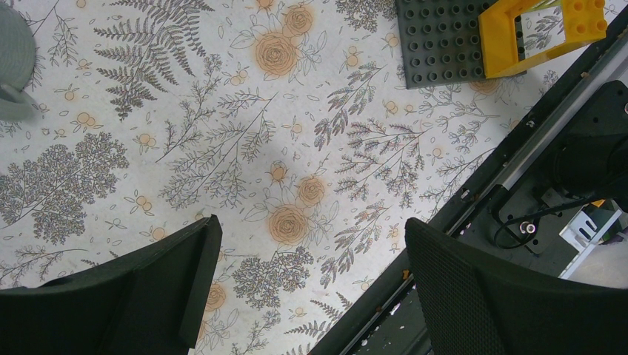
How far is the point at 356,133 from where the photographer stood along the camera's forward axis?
327 mm

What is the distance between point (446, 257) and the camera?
0.101 meters

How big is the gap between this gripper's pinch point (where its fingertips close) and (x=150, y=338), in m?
0.080

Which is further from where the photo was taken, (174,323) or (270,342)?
(270,342)

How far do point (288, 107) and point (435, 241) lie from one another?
0.240 m

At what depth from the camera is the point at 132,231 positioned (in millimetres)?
312

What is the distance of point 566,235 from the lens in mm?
348

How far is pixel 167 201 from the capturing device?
1.029 feet

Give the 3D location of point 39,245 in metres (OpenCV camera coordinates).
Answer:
(-0.267, 0.063, 0.305)

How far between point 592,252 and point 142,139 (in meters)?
0.497

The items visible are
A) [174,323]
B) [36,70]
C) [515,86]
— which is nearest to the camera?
[174,323]

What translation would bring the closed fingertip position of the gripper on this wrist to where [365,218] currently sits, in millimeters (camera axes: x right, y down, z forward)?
(54, 20, 182)

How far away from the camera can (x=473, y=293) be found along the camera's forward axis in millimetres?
84

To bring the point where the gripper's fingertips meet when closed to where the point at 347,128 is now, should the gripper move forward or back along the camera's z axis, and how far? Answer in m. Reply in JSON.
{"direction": "forward", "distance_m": 0.177}

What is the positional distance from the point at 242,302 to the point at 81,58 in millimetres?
285

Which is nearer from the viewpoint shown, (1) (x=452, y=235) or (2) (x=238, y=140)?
(2) (x=238, y=140)

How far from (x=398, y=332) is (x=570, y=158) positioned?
250 millimetres

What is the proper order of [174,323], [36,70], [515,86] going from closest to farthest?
1. [174,323]
2. [36,70]
3. [515,86]

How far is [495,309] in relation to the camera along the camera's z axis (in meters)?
0.074

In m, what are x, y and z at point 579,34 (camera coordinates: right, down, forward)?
(0.193, -0.107, 0.230)

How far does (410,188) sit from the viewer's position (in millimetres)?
334

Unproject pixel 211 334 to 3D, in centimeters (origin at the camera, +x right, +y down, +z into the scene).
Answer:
(-10.6, 15.7, 32.2)

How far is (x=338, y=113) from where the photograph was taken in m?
0.325

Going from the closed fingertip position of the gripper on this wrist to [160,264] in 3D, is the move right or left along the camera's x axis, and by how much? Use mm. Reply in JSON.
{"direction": "left", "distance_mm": 43}

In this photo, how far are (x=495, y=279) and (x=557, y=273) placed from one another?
0.361m

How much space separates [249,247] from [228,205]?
48 millimetres

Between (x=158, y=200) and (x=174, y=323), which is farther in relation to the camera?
(x=158, y=200)
